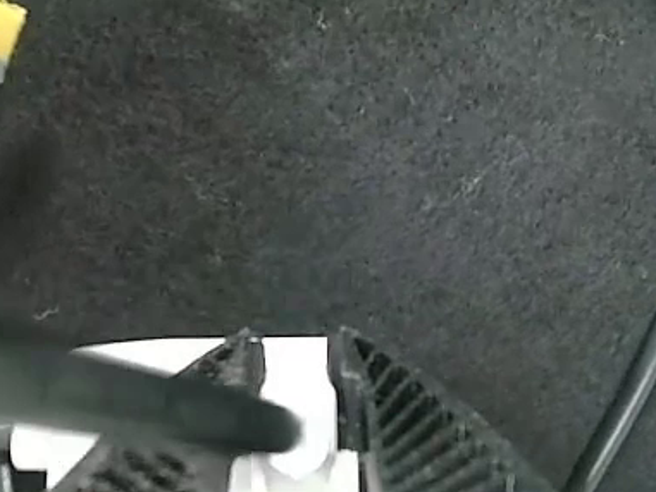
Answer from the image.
Input: How far off is the surface at 551,207 from whoever took this picture?
Output: 14.2 centimetres.
Input: How far off is the surface at 259,138 from whoever took this picture?
Output: 14.0 centimetres.
Input: How far off is the surface at 266,319 from whoever took this picture?
Output: 13.7 centimetres.
